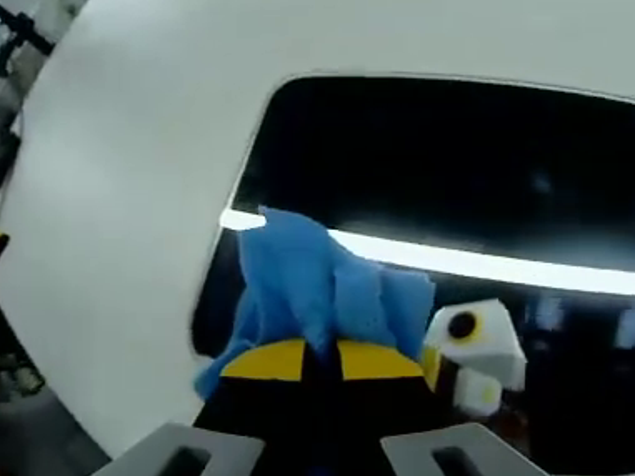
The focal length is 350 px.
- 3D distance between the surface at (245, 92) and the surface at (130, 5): 0.336 m
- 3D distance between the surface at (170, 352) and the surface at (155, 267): 0.051 m
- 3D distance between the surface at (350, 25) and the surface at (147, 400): 0.252 m
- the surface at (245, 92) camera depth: 0.200 m
